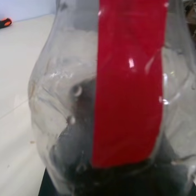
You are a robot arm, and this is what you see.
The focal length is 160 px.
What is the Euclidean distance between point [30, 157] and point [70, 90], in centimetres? Looks like 10.2 centimetres.
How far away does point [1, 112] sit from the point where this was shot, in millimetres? Looks like 255 millimetres.
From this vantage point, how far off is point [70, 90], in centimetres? About 22.7 centimetres from the camera.
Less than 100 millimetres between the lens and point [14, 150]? No
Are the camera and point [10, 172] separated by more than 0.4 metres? No
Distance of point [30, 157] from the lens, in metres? It's roughly 0.203 metres from the lens.
